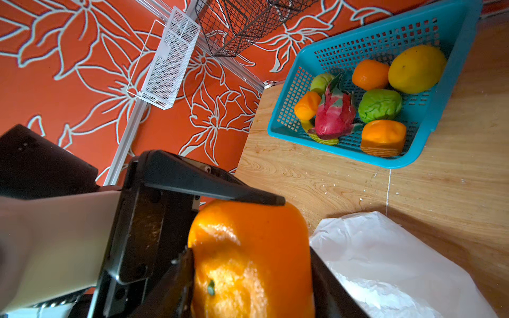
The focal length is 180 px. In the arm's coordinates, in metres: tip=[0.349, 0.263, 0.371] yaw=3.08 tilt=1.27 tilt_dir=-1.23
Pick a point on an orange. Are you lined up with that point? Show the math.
Orange: at (248, 243)
Spot straight below the gripper: (408, 273)
Gap right in the picture ≈ 0.022 m (as if seen from straight overhead; perspective puts the point's pixel left of the landing spot)
Gap up in the picture ≈ 0.001 m
Picture right, in the arm's axes = (cos(yaw), sin(yaw)) = (cos(3.08), sin(3.08)) = (-0.998, 0.062)
Picture up, in the arm's axes = (-sin(yaw), cos(yaw)) = (-0.062, -0.998)
Move = gap right × picture right + gap up × picture up = 0.022 × (-0.998, 0.062) + 0.001 × (-0.062, -0.998) = (-0.022, 0.000) m
New position = tip + move = (0.349, 0.263) + (-0.022, 0.000) = (0.327, 0.263) m
Distance to move = √((-0.022)² + 0.000²) = 0.022 m
Lined up (within 0.02 m)? 0.022 ≥ 0.02, so no
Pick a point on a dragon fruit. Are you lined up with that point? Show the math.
Dragon fruit: at (336, 111)
Spot straight below the gripper: (408, 273)
Gap right in the picture ≈ -0.002 m
Gap up in the picture ≈ 0.278 m
Picture right, in the arm's axes = (cos(yaw), sin(yaw)) = (cos(3.08), sin(3.08)) = (-0.998, 0.062)
Picture up, in the arm's axes = (-sin(yaw), cos(yaw)) = (-0.062, -0.998)
Move = gap right × picture right + gap up × picture up = -0.002 × (-0.998, 0.062) + 0.278 × (-0.062, -0.998) = (-0.015, -0.278) m
New position = tip + move = (0.349, 0.263) + (-0.015, -0.278) = (0.334, -0.015) m
Distance to move = √((-0.015)² + (-0.278)²) = 0.278 m
Lined up (within 0.02 m)? 0.278 ≥ 0.02, so no
